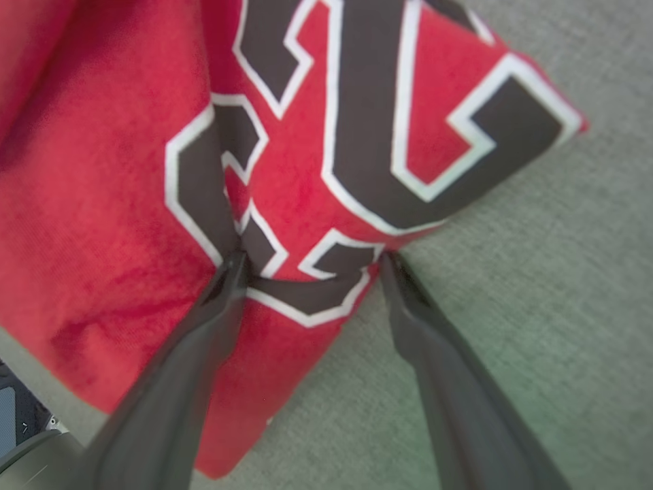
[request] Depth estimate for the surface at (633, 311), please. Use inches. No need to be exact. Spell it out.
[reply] Three inches.
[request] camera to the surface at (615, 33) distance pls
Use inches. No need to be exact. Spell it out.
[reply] Three inches.
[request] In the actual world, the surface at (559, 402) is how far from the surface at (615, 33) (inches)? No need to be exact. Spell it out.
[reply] Three inches.
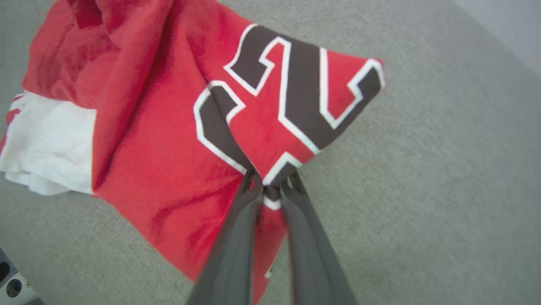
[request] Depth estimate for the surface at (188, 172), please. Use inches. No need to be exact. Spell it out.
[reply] Four inches.
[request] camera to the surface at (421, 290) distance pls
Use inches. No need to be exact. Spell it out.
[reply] Six inches.
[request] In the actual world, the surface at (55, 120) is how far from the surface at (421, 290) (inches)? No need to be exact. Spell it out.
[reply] Eleven inches.
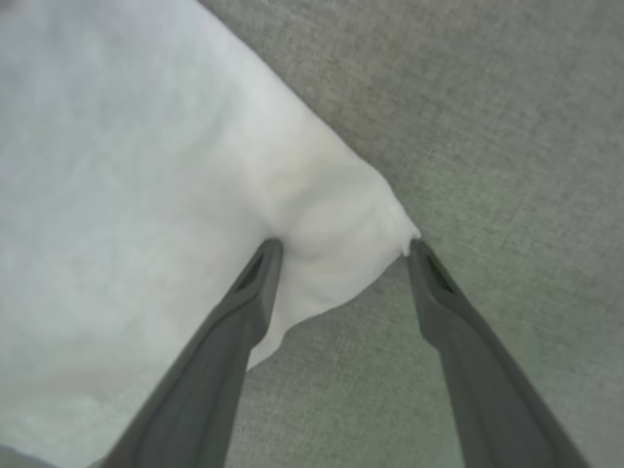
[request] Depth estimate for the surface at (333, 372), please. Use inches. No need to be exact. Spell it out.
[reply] Four inches.
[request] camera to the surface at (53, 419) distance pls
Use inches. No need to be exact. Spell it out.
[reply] Four inches.
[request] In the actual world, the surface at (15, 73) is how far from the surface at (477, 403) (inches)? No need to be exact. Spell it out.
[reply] Five inches.
